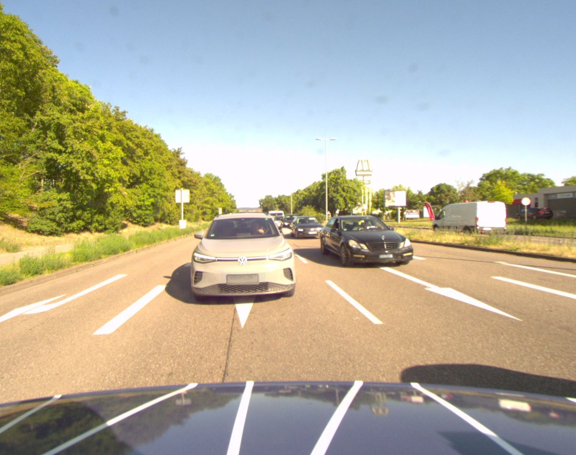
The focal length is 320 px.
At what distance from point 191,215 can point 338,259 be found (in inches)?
1949

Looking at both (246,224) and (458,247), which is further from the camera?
(458,247)

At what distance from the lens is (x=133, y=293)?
7048 mm

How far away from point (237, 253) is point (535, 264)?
9449 millimetres

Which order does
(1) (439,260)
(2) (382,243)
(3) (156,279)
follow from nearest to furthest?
1. (3) (156,279)
2. (2) (382,243)
3. (1) (439,260)

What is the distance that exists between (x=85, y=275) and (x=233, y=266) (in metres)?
7.02

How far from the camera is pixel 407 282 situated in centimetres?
807

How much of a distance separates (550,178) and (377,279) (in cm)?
8119

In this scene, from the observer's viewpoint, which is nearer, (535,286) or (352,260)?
(535,286)

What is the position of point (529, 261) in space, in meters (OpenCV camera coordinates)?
(7.46, 1.06, 11.14)

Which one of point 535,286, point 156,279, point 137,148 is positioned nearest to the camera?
point 535,286

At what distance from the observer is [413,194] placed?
7035 centimetres

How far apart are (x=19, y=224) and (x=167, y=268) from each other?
440 inches

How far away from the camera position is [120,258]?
1251 cm

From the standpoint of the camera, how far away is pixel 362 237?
9967mm

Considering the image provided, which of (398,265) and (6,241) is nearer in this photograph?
(398,265)

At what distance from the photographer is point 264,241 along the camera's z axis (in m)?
6.23

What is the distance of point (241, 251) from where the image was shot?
225 inches

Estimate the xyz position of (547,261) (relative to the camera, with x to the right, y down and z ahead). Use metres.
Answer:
(7.63, 1.00, 10.64)

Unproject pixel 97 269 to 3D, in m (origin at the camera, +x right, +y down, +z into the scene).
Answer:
(-6.69, 1.46, 10.52)

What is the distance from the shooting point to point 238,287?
5284 mm

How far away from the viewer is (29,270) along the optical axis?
7369 mm

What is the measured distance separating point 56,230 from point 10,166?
5.63m
